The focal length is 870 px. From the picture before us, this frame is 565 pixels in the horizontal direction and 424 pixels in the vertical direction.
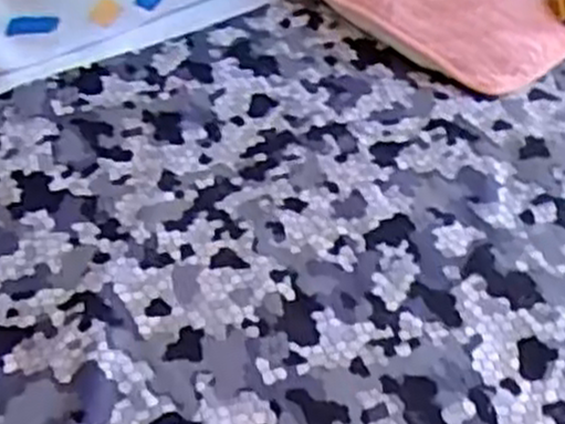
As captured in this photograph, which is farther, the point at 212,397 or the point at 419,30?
the point at 419,30

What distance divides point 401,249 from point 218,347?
0.23 metres

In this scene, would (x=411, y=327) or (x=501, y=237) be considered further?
(x=501, y=237)

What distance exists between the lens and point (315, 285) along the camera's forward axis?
0.90 metres

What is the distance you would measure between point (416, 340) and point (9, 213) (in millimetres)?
467

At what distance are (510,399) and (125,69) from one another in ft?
2.21

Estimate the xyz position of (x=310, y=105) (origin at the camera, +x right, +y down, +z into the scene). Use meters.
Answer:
(0.036, -0.137, 1.123)

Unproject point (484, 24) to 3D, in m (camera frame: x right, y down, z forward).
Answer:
(0.277, -0.256, 1.172)

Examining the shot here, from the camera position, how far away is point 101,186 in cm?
100.7

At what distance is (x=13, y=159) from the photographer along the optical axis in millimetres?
1041

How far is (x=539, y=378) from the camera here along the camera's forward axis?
80.8cm

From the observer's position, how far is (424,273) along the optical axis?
91.1 cm

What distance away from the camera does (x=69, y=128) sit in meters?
1.08

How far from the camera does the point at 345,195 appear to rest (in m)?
0.99

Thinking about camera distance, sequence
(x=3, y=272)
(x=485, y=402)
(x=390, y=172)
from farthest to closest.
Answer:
(x=390, y=172) → (x=3, y=272) → (x=485, y=402)

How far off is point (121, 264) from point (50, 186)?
0.15 metres

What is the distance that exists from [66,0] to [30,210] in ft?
1.07

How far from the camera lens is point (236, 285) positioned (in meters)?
0.90

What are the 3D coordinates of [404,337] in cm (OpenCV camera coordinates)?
(11.9, 12.2, 85.3)

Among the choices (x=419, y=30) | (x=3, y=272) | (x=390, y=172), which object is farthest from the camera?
(x=419, y=30)

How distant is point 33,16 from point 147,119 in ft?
0.69

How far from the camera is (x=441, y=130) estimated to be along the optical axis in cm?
106.9
